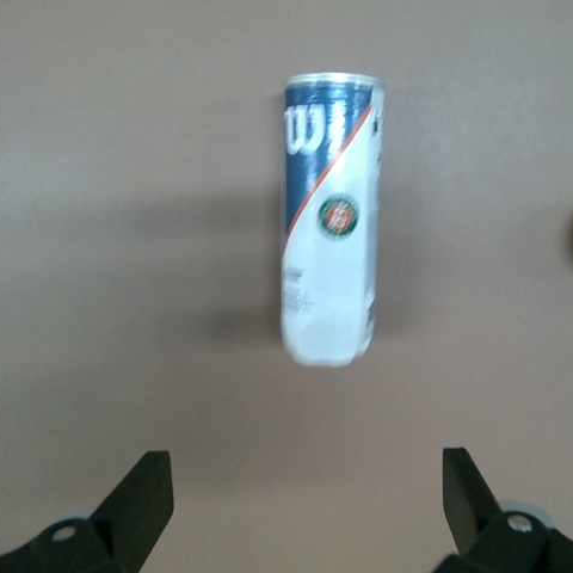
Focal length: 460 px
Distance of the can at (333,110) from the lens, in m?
0.304 metres
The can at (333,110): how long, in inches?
8.2 inches
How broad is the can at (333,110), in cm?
6.8 centimetres
